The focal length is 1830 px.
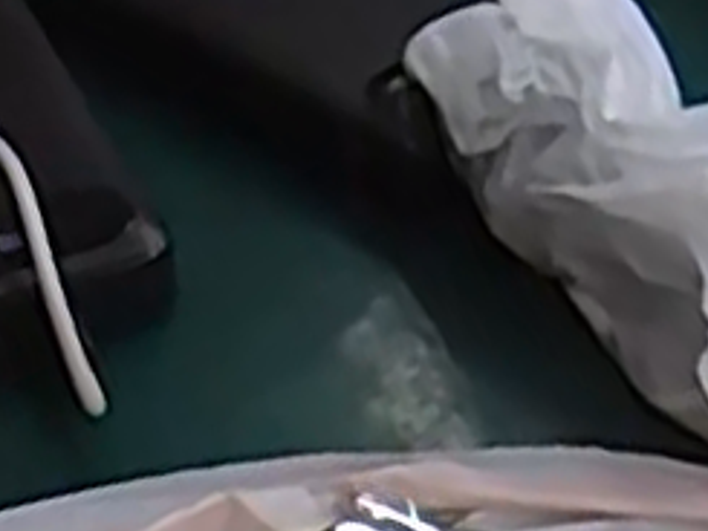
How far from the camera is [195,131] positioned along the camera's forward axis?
0.51 meters

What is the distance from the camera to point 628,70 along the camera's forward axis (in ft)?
1.38

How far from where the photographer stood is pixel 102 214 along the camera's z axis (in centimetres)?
44.4

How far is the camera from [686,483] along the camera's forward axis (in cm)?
40.9

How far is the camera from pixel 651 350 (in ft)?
1.42

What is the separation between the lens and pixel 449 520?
400 millimetres

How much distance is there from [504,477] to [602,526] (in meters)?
0.02

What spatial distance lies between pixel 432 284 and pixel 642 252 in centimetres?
5.8

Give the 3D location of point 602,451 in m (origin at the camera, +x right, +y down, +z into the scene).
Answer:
(0.054, 0.041, 0.413)

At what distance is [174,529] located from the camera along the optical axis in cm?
38.6

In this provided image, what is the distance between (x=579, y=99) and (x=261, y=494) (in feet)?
0.38

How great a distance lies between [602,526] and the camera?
1.319 feet

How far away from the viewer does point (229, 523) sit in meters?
0.39

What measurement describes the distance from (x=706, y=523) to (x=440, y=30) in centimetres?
14.4

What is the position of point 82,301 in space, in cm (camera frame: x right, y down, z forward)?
(-6.5, 0.9, 43.5)

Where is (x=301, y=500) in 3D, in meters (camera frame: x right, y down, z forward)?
(-0.011, 0.051, 0.399)

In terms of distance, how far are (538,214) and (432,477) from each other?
3.01 inches
